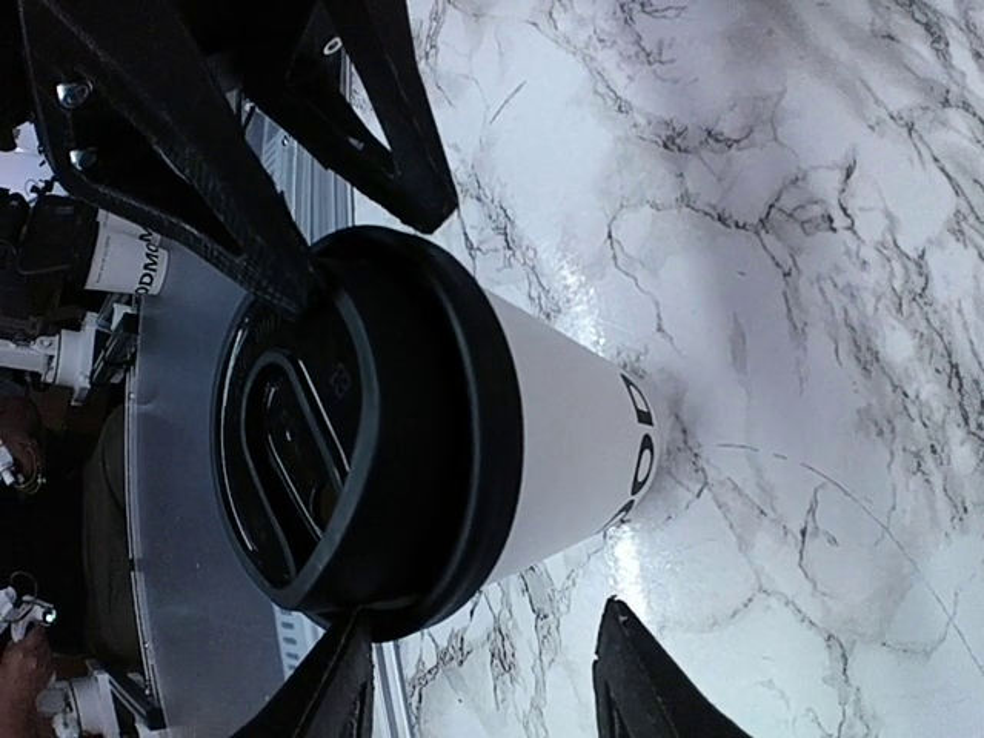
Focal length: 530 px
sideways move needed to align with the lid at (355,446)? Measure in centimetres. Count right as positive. -2.1
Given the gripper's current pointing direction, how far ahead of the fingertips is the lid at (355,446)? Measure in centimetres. 0.7
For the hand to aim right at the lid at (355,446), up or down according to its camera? up
